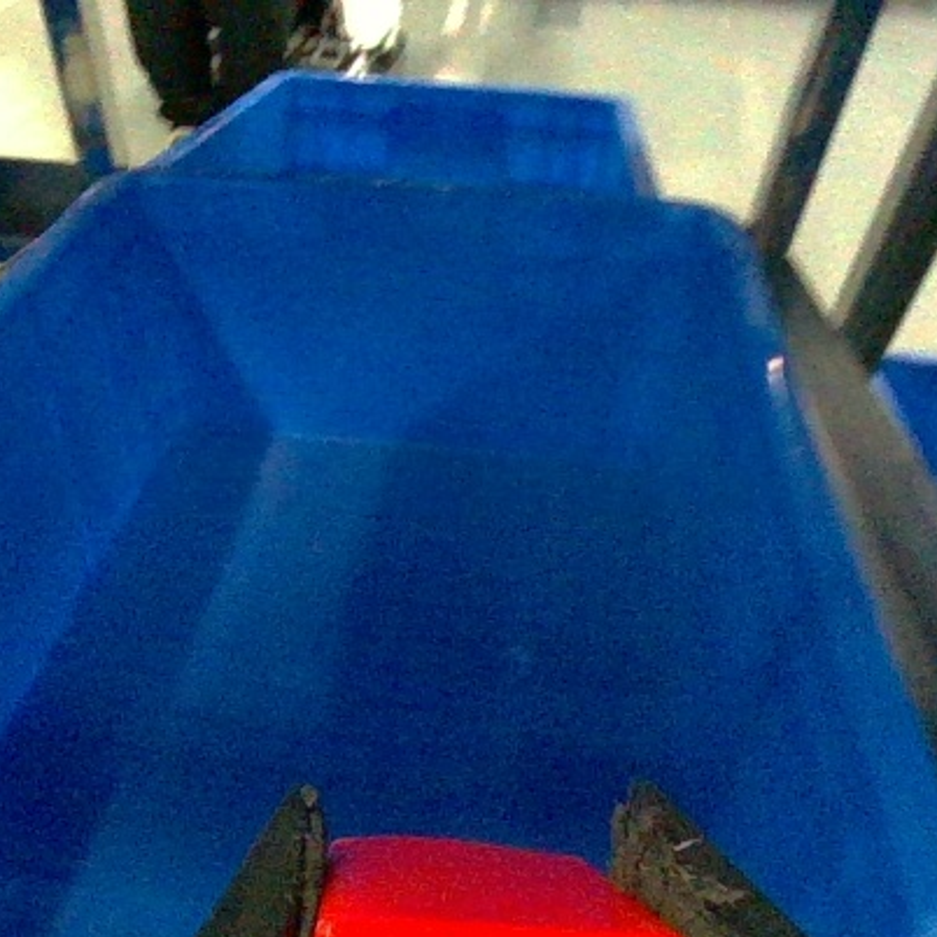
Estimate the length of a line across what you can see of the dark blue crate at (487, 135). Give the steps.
True span ~ 33.0 cm
Edges: (213, 121), (641, 143)
Apparent span = sqrt((641 - 213)**2 + (143 - 121)**2) = 429 px
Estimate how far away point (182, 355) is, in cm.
56.5
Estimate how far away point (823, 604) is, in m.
0.268
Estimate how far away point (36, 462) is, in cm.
42.2
